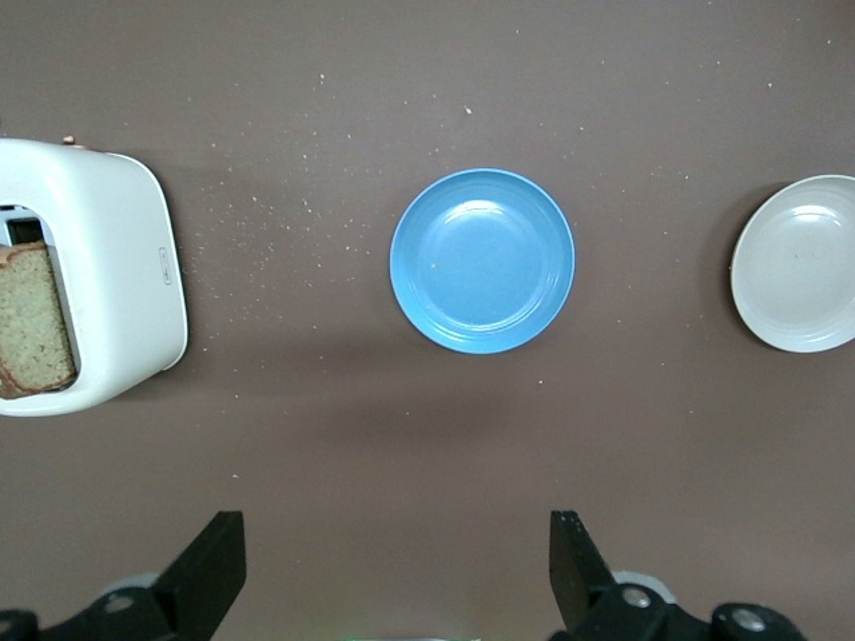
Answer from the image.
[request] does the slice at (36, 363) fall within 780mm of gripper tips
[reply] Yes
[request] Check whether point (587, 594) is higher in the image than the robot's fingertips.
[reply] No.
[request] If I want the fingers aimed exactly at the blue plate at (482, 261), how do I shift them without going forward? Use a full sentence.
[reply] Lining the jaws up with the blue plate requires a translation of 65mm right and 98mm up.
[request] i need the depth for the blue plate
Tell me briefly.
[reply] The blue plate appears at a camera distance of 572mm.
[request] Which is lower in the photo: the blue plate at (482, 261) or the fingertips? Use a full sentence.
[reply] The fingertips are lower in the photo.
